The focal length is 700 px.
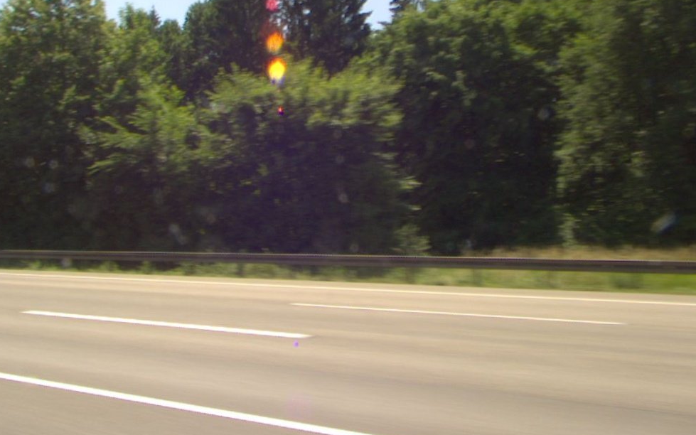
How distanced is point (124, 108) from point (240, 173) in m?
8.24

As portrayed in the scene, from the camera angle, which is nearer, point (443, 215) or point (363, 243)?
point (363, 243)

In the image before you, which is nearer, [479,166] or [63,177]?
[63,177]

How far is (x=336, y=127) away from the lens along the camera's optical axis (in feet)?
88.0

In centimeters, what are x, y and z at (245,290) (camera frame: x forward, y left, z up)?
(1724, 257, -176)

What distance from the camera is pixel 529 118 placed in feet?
126

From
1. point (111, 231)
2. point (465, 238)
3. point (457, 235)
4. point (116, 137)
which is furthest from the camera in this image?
point (465, 238)

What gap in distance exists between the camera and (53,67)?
3369 cm

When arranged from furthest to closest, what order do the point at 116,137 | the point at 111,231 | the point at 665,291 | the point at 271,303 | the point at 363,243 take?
the point at 111,231 → the point at 116,137 → the point at 363,243 → the point at 665,291 → the point at 271,303

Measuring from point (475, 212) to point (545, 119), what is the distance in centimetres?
597

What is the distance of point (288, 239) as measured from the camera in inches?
1127

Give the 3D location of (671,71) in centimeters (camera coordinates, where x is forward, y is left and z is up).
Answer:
(3085, -1351, 590)

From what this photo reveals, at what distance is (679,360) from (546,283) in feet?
34.6

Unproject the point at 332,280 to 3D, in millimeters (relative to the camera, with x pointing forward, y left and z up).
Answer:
(21281, 515, -1843)

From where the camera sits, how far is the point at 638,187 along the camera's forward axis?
3352 centimetres

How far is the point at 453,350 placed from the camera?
901 centimetres

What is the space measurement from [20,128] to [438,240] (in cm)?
2119

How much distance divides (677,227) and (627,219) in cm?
220

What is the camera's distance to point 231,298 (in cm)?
1507

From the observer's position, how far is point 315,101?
27.2m

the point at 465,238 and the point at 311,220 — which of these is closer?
the point at 311,220

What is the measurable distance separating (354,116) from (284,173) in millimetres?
3491

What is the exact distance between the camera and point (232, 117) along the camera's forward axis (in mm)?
29973
